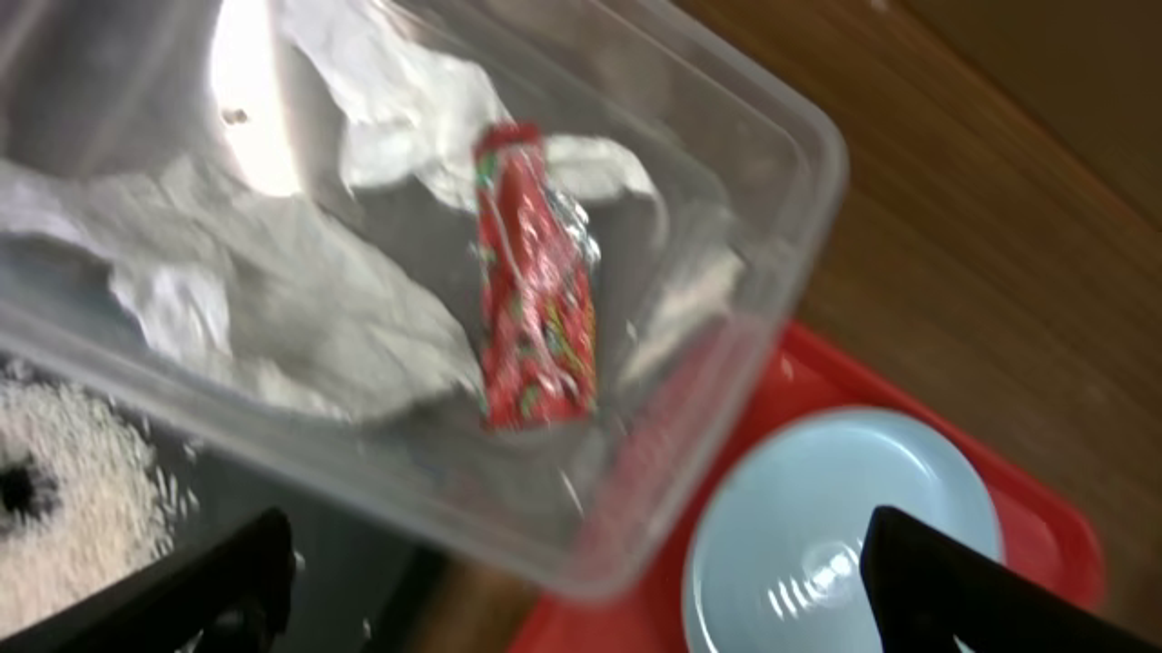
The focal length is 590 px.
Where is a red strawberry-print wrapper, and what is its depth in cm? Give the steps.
Position in the image: (538, 247)
Opposite edges: (535, 126), (543, 424)
Apparent span = √((543 - 535)² + (424 - 126)²) = 298 px
True span ≈ 13.6 cm
Depth = focal length · true span / apparent span = 590 · 13.6 / 298 = 26.9 cm
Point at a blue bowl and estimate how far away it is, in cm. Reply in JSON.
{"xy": [772, 588], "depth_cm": 31.7}
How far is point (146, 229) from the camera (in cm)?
19.9
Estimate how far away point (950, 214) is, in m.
0.332
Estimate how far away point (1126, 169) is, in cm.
35.3
